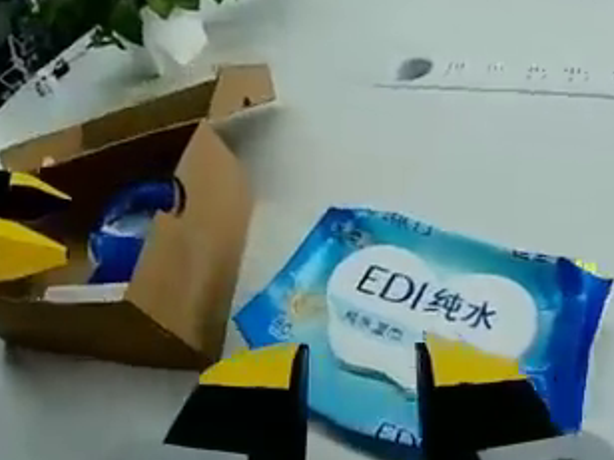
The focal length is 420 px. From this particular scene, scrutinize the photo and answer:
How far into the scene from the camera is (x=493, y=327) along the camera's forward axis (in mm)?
178

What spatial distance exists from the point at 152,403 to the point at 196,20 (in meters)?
0.624

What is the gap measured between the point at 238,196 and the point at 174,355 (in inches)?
5.22

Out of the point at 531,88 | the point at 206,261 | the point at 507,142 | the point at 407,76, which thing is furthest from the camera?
the point at 407,76

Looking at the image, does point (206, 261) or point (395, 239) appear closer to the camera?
point (395, 239)

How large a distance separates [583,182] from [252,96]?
0.935ft

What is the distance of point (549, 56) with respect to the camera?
1.103 ft

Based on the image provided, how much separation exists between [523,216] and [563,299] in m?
0.093

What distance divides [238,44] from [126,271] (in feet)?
1.586

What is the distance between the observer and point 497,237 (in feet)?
0.810

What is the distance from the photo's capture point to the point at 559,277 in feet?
0.578

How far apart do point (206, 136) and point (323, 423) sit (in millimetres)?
203

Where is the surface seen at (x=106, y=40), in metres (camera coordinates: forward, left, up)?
(0.605, 0.352, 0.302)

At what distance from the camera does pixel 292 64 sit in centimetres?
50.9

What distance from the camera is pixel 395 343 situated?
0.632 ft

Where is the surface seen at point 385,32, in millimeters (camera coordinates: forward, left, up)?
(478, -96, 246)

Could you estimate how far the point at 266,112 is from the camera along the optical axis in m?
0.449

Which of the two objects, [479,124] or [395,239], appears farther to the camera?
[479,124]

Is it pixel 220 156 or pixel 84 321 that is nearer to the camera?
pixel 84 321

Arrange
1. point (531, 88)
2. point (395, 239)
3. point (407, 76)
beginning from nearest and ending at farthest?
point (395, 239) < point (531, 88) < point (407, 76)

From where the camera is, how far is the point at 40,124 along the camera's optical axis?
0.821 m

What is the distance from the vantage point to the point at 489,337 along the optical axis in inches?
6.90

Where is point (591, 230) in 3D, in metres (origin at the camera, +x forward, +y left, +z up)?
(0.220, -0.176, -0.006)
